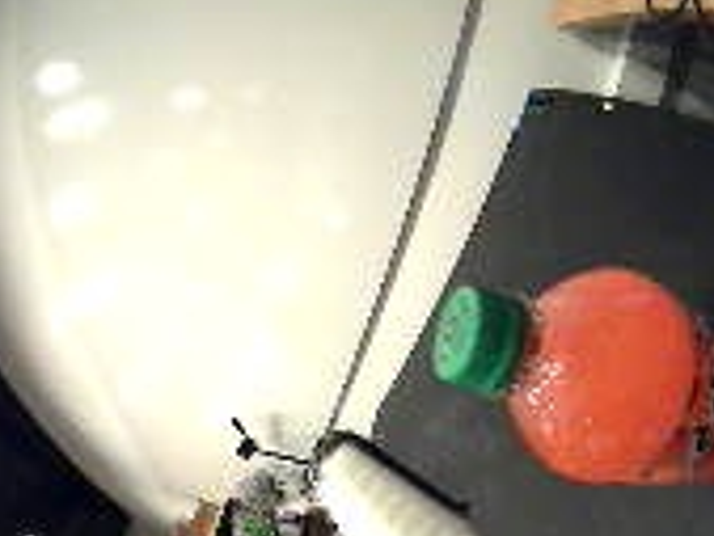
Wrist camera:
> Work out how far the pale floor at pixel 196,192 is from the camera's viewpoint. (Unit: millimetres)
~813 millimetres
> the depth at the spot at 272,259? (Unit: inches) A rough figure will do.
~35 inches
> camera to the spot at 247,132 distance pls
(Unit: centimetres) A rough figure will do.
~72 centimetres
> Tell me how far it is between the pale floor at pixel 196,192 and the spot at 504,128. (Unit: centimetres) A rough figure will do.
~77 centimetres
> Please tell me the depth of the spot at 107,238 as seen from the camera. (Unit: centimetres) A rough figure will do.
~93 centimetres
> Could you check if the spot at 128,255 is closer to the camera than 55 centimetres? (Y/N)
N
